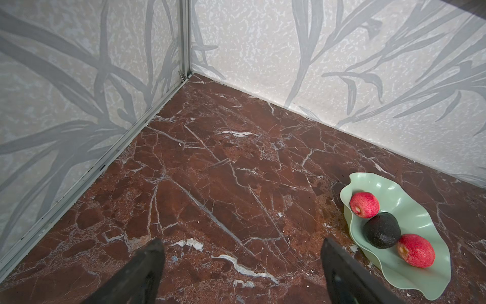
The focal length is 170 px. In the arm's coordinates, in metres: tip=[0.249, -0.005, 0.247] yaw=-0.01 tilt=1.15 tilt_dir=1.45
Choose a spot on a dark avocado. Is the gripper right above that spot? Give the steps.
Dark avocado: pixel (382, 232)
Where the gripper would land: (204, 280)
Error right in the picture ≈ 0.345 m
Error up in the picture ≈ 0.070 m
Picture right, in the arm's axes = (cos(yaw), sin(yaw)) = (cos(-0.01), sin(-0.01)) = (1.000, -0.010)
Picture up, in the arm's axes = (-sin(yaw), cos(yaw)) = (0.010, 1.000)
Move = error right × picture right + error up × picture up = 0.345 × (1.000, -0.010) + 0.070 × (0.010, 1.000) = (0.346, 0.067) m
New position = tip + move = (0.249, -0.005) + (0.346, 0.067) = (0.595, 0.062) m
Length of the move = √(0.346² + 0.067²) = 0.352 m
Lined up (within 0.02 m)? 0.352 ≥ 0.02, so no
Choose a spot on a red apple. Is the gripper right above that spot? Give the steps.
Red apple: pixel (416, 249)
Where the gripper would land: (204, 280)
Error right in the picture ≈ 0.398 m
Error up in the picture ≈ 0.041 m
Picture right, in the arm's axes = (cos(yaw), sin(yaw)) = (cos(-0.01), sin(-0.01)) = (1.000, -0.010)
Picture up, in the arm's axes = (-sin(yaw), cos(yaw)) = (0.010, 1.000)
Move = error right × picture right + error up × picture up = 0.398 × (1.000, -0.010) + 0.041 × (0.010, 1.000) = (0.398, 0.037) m
New position = tip + move = (0.249, -0.005) + (0.398, 0.037) = (0.647, 0.032) m
Length of the move = √(0.398² + 0.037²) = 0.400 m
Lined up (within 0.02 m)? 0.400 ≥ 0.02, so no
